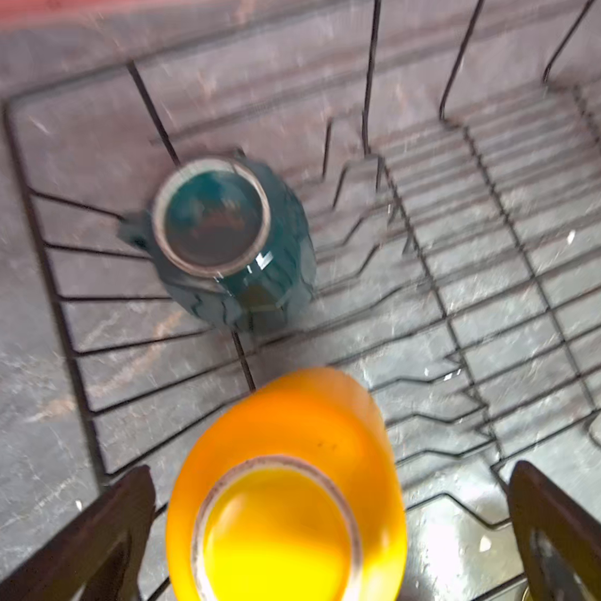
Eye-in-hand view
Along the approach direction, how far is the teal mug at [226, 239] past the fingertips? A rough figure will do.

Approx. 3 inches.

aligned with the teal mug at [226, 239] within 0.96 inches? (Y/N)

N.

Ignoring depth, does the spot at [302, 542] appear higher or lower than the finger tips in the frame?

Lower.

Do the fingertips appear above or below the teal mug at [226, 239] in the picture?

Below.

